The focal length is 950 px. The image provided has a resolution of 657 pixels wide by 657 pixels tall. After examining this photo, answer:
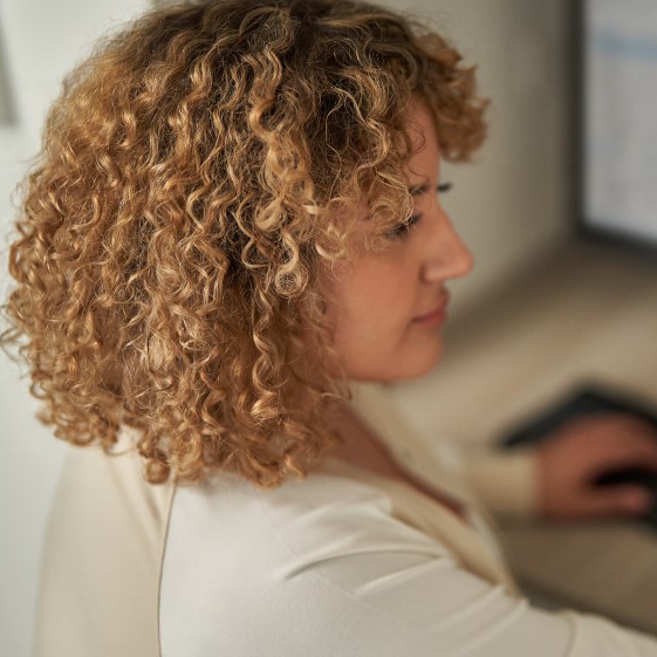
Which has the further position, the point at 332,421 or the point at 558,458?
the point at 558,458

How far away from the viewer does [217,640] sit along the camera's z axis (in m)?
0.64

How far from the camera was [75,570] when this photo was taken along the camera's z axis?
2.42ft

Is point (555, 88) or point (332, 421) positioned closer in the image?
point (332, 421)

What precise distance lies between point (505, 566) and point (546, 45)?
2.54 ft

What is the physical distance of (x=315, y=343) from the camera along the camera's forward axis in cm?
68

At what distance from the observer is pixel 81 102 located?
0.68m

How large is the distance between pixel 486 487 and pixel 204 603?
498 millimetres

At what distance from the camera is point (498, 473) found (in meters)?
1.08

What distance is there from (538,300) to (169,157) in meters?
0.89

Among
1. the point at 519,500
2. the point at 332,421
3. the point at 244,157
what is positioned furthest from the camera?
the point at 519,500

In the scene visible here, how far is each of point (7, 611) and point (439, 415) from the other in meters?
0.55

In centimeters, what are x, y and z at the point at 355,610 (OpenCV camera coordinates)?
(2, 19, 63)

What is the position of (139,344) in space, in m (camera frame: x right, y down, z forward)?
(-0.13, 0.01, 0.65)

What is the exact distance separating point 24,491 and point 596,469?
0.63 meters

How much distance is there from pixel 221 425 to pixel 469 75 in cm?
35

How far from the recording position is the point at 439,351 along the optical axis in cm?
80

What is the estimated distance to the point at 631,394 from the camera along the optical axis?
1.19 m

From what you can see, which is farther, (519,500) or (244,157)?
(519,500)

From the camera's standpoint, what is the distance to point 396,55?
2.24ft

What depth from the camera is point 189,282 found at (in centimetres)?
62

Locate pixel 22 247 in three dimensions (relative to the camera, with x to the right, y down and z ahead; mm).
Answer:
(-226, -60, 707)

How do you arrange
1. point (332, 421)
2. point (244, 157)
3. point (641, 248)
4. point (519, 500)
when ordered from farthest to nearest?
point (641, 248) > point (519, 500) > point (332, 421) > point (244, 157)
